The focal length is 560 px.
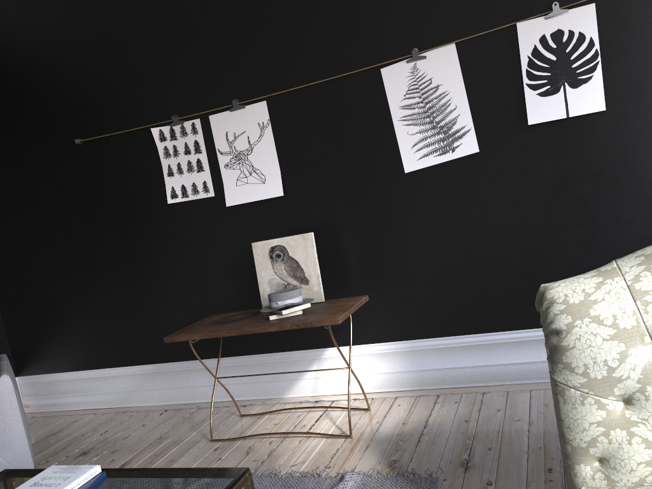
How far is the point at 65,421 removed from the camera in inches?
179

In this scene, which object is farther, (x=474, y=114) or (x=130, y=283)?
(x=130, y=283)

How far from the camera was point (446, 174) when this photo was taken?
11.3ft

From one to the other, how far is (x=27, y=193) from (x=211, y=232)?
1.76 meters

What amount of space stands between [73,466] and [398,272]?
7.46 feet

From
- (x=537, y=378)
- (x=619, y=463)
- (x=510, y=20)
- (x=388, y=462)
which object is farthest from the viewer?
(x=537, y=378)

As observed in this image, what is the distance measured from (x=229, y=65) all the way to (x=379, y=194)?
1.36m

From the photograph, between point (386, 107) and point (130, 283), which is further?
point (130, 283)

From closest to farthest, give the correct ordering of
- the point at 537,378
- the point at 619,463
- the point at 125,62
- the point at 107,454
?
the point at 619,463
the point at 537,378
the point at 107,454
the point at 125,62

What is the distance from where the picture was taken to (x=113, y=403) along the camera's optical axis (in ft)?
15.3

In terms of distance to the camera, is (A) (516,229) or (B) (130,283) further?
(B) (130,283)

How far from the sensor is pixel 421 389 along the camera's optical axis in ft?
12.1

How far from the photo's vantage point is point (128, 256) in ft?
14.5

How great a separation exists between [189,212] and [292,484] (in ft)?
7.10

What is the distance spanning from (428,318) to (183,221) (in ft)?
6.28

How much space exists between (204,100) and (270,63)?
0.56 m

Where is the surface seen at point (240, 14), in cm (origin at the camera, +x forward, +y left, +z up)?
(375, 57, 161)

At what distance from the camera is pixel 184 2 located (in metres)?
3.88

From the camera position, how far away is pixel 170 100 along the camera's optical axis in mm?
4051

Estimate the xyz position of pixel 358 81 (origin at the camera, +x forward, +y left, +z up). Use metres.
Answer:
(3.55, -0.20, 1.10)

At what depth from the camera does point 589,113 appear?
123 inches

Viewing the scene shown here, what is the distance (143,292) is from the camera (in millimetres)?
4414

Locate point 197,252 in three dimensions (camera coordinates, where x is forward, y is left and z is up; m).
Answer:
(4.18, 0.95, 0.02)
